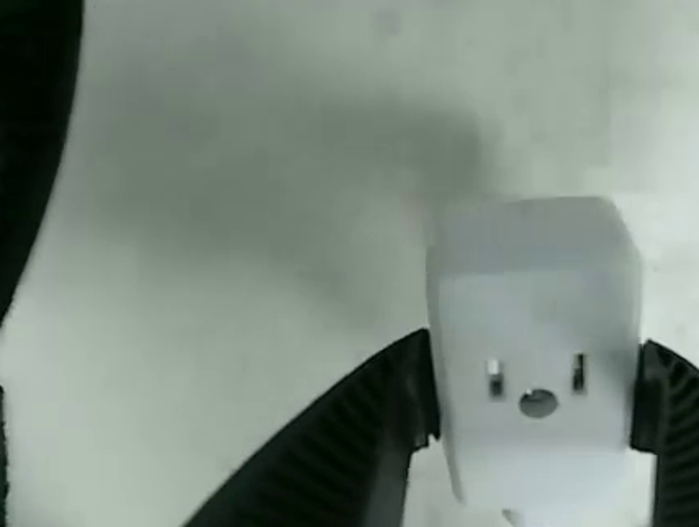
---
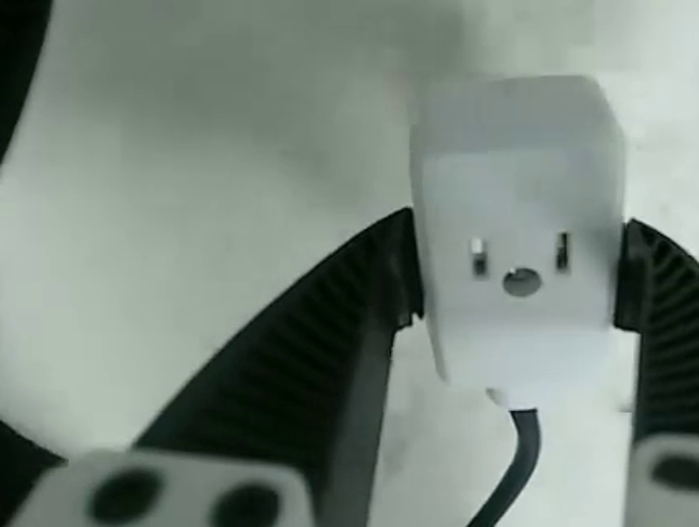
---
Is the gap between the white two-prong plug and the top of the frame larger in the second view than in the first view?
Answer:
no
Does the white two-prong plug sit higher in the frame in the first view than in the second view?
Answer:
no
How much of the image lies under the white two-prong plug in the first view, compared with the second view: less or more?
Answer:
less
